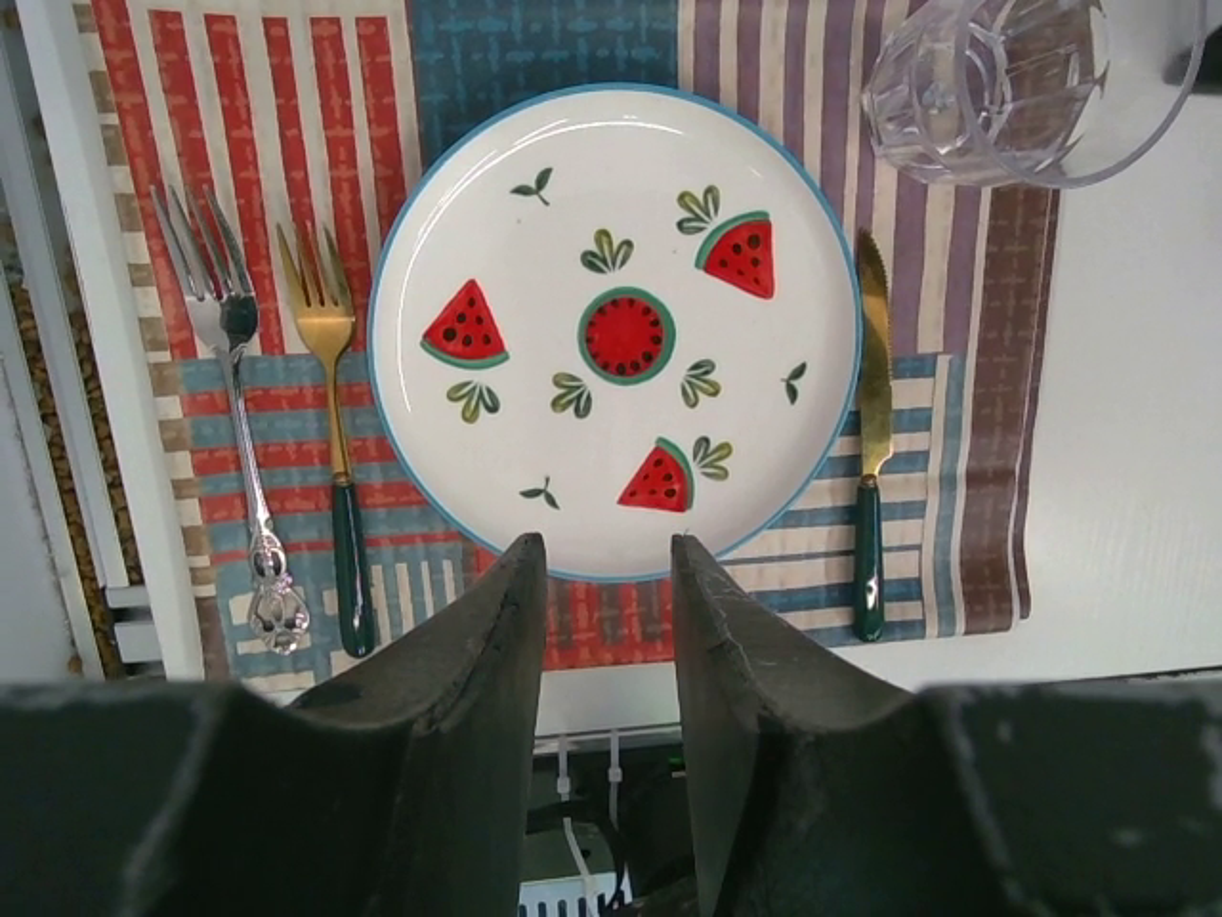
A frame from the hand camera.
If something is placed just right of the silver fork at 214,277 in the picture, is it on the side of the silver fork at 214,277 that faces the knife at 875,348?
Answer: yes
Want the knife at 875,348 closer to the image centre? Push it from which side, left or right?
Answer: right
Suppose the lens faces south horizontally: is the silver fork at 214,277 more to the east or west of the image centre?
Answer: east
